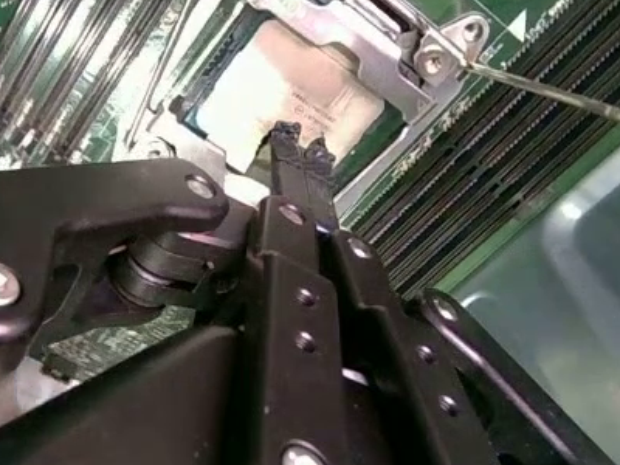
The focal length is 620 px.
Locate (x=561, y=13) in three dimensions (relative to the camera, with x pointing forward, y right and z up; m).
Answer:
(0.175, 0.069, 0.060)

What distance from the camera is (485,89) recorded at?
186 mm

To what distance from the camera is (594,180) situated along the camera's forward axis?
20.4cm

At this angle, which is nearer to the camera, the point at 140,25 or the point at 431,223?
the point at 140,25

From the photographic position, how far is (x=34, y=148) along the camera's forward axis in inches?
6.91

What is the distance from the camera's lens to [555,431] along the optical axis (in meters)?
0.10

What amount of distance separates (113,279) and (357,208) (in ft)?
0.36

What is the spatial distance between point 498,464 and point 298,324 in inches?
1.20

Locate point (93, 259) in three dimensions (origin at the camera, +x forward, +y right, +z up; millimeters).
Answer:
(95, -34, -4)

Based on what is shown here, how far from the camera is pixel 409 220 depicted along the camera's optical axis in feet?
0.68

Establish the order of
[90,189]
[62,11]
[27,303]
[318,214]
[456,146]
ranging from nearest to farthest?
[27,303] < [90,189] < [318,214] < [62,11] < [456,146]

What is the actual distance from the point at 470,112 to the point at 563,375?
78mm

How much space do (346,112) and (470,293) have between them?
3.26 inches

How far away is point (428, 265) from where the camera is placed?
21.7 cm

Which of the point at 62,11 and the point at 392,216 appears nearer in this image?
the point at 62,11

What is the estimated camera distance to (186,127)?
17.6 cm

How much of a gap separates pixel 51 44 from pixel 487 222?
14.5 centimetres

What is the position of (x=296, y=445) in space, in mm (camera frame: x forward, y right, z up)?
(66, -1, -22)

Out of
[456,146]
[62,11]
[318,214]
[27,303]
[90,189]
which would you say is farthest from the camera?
[456,146]

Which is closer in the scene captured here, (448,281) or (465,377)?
(465,377)

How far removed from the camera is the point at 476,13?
172mm

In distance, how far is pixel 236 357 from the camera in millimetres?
83

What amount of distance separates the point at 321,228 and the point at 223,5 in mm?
74
